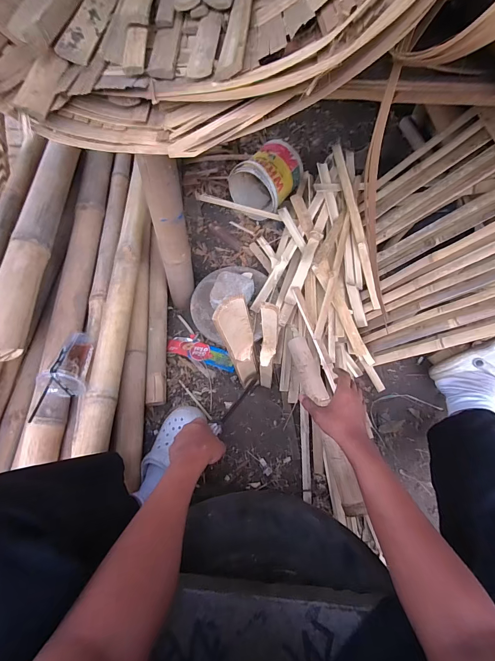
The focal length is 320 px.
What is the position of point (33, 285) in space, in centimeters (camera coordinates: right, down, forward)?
(-46.7, -9.9, 69.2)

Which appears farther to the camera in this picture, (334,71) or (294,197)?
(294,197)

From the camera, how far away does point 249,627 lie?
430 millimetres

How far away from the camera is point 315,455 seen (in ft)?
2.582

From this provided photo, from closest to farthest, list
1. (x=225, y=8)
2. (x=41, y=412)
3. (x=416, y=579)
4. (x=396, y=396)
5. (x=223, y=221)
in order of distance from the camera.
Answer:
(x=225, y=8)
(x=416, y=579)
(x=41, y=412)
(x=396, y=396)
(x=223, y=221)

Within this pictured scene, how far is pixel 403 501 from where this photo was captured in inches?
17.01

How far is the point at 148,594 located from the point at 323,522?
344mm

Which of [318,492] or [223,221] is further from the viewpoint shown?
[223,221]

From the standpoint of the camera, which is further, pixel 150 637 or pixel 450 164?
pixel 450 164

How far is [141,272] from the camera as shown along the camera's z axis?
85.4 centimetres

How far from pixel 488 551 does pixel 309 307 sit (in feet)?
1.911

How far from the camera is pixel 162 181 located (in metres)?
0.590

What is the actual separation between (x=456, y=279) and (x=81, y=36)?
0.753 meters

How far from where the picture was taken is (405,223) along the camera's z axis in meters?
0.802

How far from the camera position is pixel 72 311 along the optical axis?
75.5cm

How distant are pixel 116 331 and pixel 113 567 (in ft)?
1.627

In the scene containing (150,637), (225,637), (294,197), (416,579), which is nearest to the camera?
(150,637)

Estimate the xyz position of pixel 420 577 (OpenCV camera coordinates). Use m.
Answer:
(0.200, 0.286, 0.368)

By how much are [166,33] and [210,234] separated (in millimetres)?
725

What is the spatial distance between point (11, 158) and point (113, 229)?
0.419 meters

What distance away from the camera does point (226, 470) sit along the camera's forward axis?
2.530 ft

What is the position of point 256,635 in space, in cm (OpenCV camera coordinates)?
(1.2, 40.9, 42.7)

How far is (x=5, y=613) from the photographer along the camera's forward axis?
276mm
